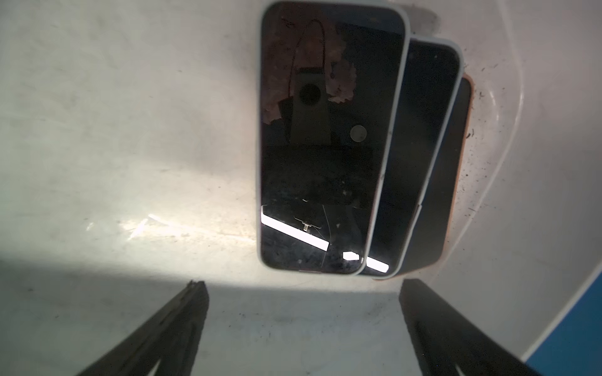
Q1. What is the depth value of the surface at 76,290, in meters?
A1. 0.136 m

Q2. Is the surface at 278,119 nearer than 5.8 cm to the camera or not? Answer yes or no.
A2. no

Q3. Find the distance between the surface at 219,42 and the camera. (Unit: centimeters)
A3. 11.1 cm

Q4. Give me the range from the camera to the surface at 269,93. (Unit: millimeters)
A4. 110 mm

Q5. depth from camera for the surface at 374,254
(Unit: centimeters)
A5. 15.0 cm

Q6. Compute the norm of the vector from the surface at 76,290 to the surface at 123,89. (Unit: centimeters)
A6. 12.5 cm

